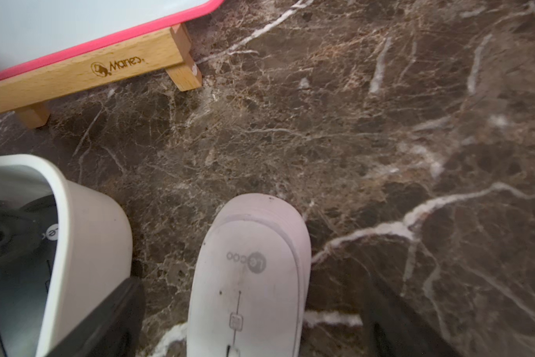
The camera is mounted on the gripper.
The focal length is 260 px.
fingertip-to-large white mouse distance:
3.4 centimetres
